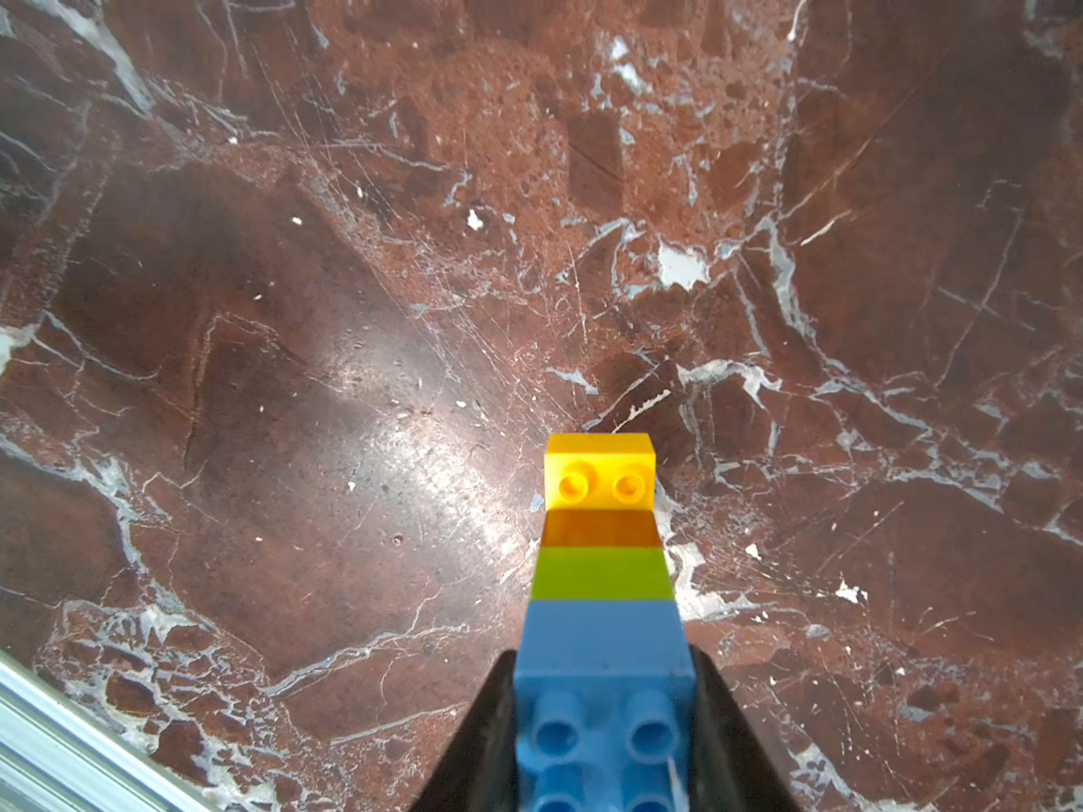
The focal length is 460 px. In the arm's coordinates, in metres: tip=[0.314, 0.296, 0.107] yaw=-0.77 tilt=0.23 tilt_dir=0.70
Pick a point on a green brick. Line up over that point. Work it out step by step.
Green brick: pixel (581, 573)
Spot straight below the gripper: (603, 669)
Error right in the picture ≈ -0.005 m
Error up in the picture ≈ 0.012 m
Picture right, in the arm's axes = (cos(yaw), sin(yaw)) = (cos(-0.77), sin(-0.77)) = (0.718, -0.696)
Picture up, in the arm's axes = (-sin(yaw), cos(yaw)) = (0.696, 0.718)
Move = error right × picture right + error up × picture up = -0.005 × (0.718, -0.696) + 0.012 × (0.696, 0.718) = (0.005, 0.012) m
Goal = tip + move = (0.314, 0.296) + (0.005, 0.012) = (0.319, 0.308) m
Distance to move = √(0.005² + 0.012²) = 0.013 m
Lined up already (within 0.02 m)? 0.013 < 0.02, so yes
